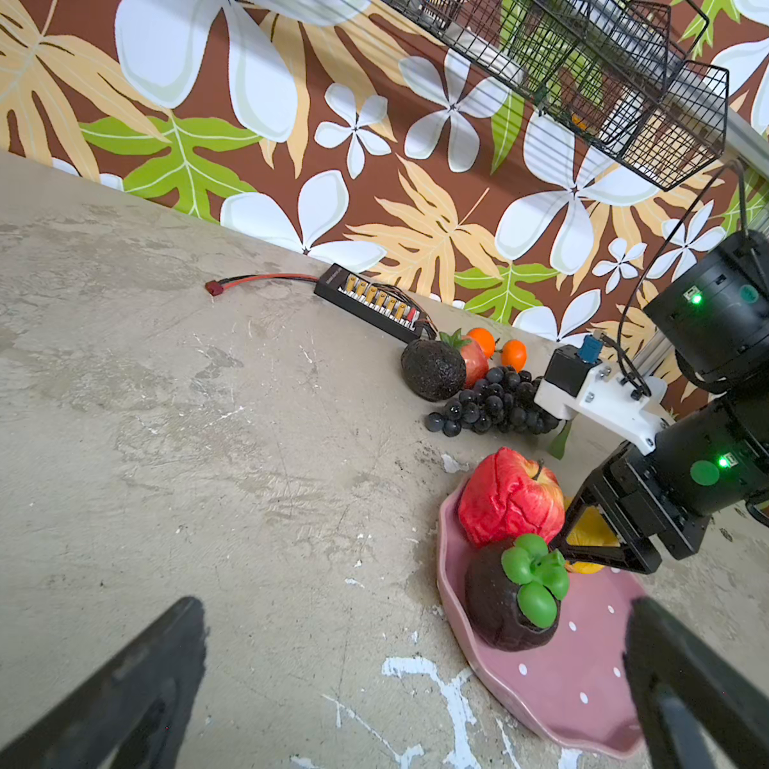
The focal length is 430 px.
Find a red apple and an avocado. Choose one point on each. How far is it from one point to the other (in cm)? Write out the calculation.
Red apple: at (510, 505), depth ~ 29.4 cm
Avocado: at (433, 364), depth ~ 42.8 cm
Gap in the image plane ~ 10.6 cm
Depth gap = 42.8 - 29.4 = 13.4 cm
Total distance = sqrt(gap in the image plane**2 + depth gap**2) = sqrt(10.6**2 + 13.4**2) = 17.1 cm
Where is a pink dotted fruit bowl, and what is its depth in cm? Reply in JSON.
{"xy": [561, 684], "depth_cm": 27.9}
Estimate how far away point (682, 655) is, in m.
0.077
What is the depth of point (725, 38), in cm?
58.1
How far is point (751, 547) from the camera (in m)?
0.558
